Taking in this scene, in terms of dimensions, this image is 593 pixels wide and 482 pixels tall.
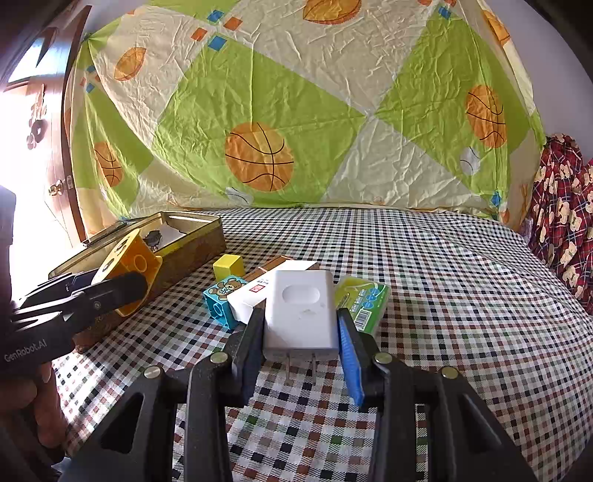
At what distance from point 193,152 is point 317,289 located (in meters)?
0.506

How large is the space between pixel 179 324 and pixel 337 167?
16.00 inches

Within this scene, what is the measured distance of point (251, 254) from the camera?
0.332 m

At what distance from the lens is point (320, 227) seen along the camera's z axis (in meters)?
0.416

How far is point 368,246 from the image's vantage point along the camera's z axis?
33.5 centimetres

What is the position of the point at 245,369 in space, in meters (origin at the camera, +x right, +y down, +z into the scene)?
(-0.020, 0.042, 0.075)

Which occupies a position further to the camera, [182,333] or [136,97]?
[136,97]

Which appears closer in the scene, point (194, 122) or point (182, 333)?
point (182, 333)

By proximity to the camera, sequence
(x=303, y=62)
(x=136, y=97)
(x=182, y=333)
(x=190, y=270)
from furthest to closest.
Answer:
(x=136, y=97), (x=303, y=62), (x=190, y=270), (x=182, y=333)

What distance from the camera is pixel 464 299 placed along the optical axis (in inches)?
8.10

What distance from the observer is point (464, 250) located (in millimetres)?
297

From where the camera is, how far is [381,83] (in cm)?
34.8

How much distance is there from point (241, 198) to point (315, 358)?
0.484 meters

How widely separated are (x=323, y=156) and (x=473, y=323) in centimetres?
40.3

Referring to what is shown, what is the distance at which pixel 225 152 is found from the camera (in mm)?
455

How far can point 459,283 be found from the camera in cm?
23.3

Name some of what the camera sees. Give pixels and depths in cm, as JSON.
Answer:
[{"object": "white charger", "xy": [301, 312], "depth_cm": 11.0}]

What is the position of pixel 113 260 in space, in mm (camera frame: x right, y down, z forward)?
(-124, 4, 115)
